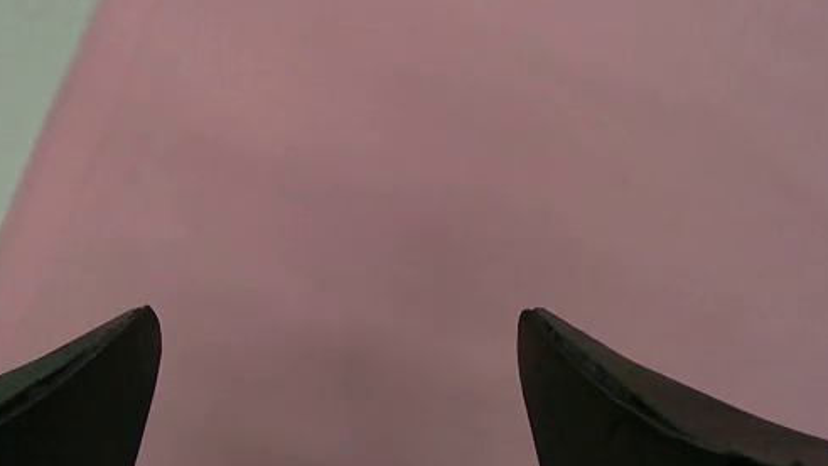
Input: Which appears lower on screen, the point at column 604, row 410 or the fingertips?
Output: The point at column 604, row 410
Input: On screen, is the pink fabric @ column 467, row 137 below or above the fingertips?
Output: Above
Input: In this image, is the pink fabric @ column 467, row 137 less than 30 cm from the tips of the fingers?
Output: Yep
